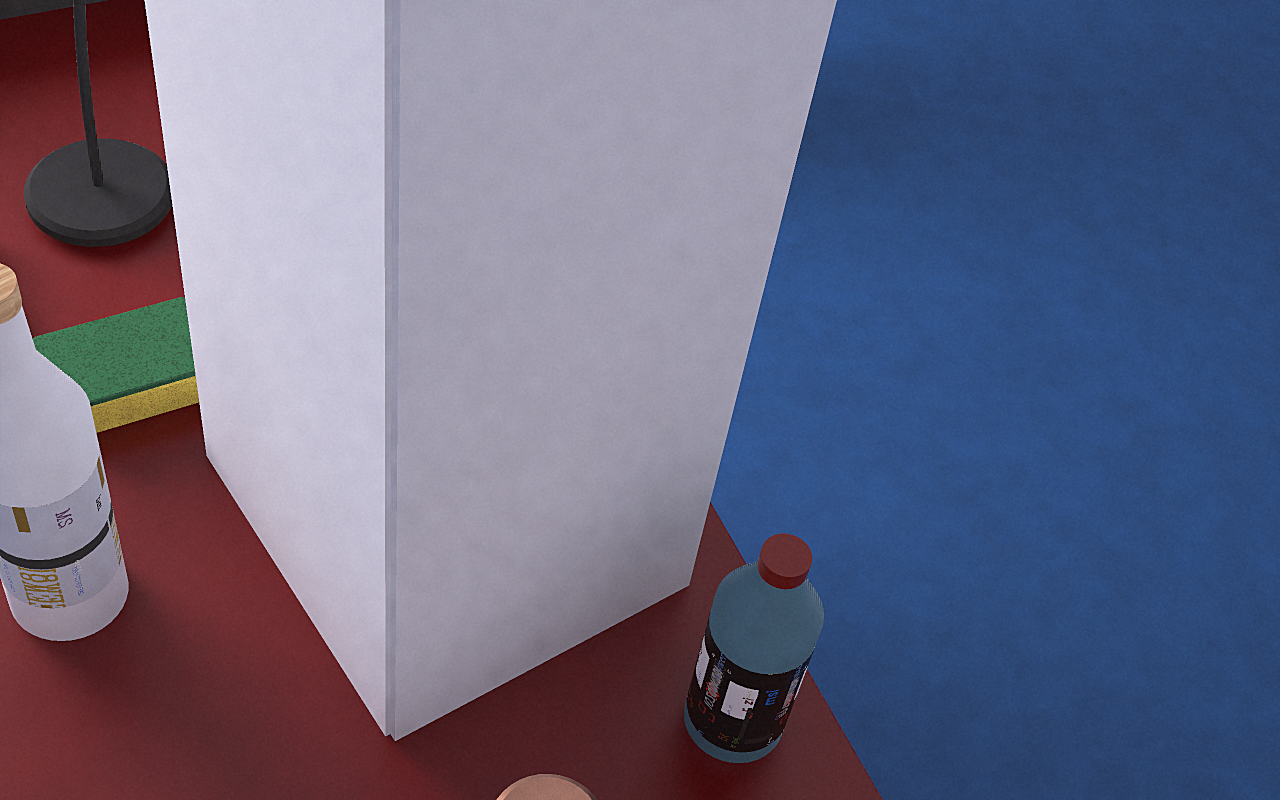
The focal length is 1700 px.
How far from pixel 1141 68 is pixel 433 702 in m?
2.35

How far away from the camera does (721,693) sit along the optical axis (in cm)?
104.8

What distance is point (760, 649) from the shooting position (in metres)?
1.00

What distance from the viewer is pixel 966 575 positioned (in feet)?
7.53

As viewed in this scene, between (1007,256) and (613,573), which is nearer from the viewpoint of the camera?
(613,573)

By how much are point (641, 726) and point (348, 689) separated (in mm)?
193

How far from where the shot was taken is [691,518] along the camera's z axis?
1.11 metres

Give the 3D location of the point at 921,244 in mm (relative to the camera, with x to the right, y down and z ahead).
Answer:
(446, -246, 2688)

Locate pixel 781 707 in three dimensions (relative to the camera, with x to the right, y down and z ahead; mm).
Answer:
(88, 192, 1058)

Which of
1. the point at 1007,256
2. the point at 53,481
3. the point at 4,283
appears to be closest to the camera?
the point at 4,283

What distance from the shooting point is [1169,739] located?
7.117 ft

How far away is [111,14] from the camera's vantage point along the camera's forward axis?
1493mm

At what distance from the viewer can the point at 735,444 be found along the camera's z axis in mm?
2390

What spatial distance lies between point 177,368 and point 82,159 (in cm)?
25.1

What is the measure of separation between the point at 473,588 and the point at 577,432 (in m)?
0.13

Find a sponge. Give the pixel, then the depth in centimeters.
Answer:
(128, 362), 120.6 centimeters

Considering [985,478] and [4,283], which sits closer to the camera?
[4,283]

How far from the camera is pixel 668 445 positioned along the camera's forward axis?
1018mm
